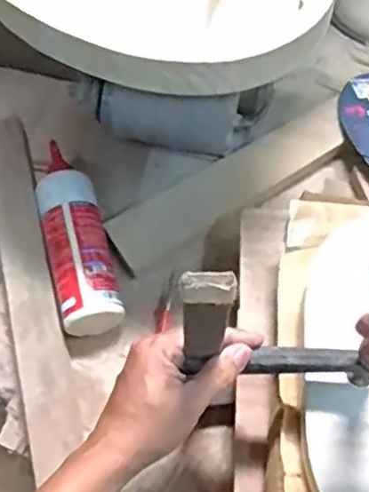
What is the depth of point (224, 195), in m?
0.806
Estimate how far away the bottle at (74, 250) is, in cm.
76.5
